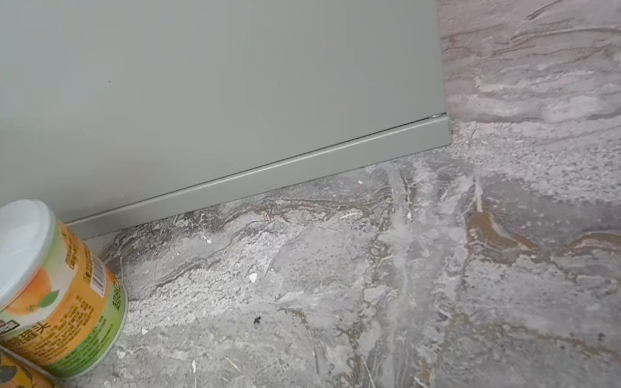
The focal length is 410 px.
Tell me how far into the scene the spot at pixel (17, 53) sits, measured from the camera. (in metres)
Somewhere near 0.194 m.
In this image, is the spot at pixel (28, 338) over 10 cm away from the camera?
yes
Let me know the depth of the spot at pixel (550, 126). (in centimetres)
It's 26.4 cm away.
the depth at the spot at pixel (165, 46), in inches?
I'd say 8.1 in.
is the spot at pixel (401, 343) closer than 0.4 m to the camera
yes
